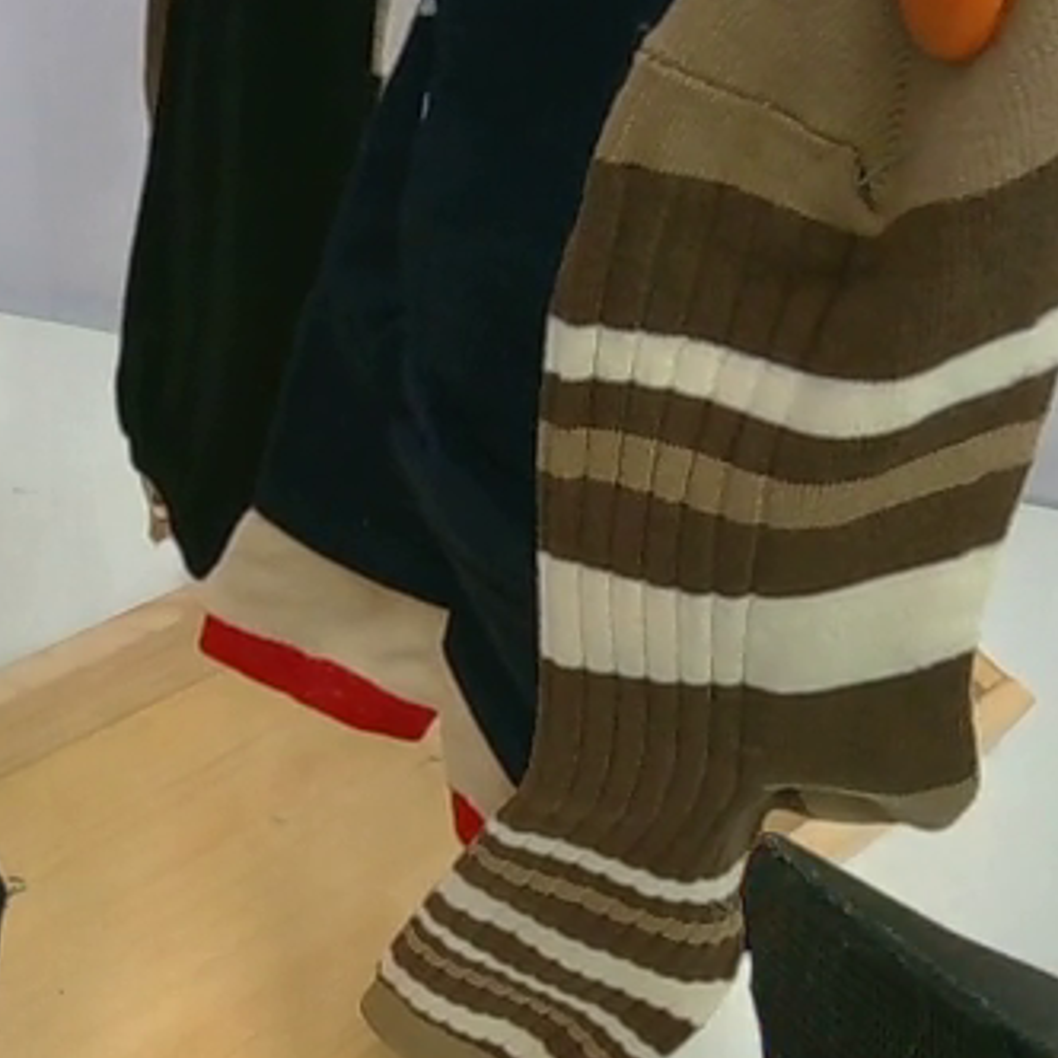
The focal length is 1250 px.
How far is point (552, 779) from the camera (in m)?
0.24
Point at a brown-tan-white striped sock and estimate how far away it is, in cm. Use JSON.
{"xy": [820, 288], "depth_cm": 16.9}
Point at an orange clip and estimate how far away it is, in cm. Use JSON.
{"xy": [941, 17], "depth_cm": 14.9}
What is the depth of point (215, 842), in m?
0.50
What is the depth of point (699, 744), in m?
0.22
